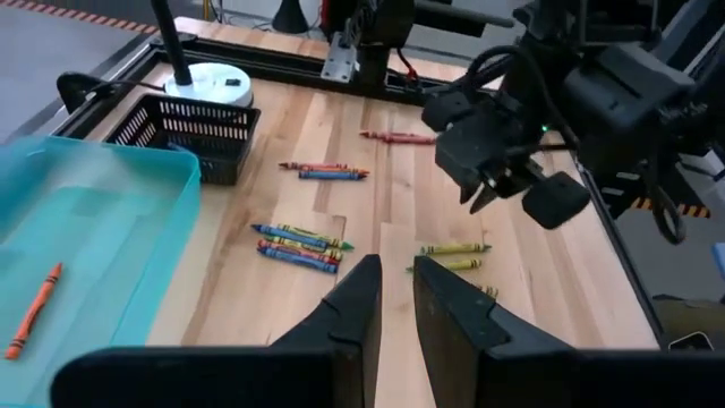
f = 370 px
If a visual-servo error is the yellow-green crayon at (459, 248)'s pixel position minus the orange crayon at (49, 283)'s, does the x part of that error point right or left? right
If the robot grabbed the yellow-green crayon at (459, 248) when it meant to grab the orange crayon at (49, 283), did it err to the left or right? right
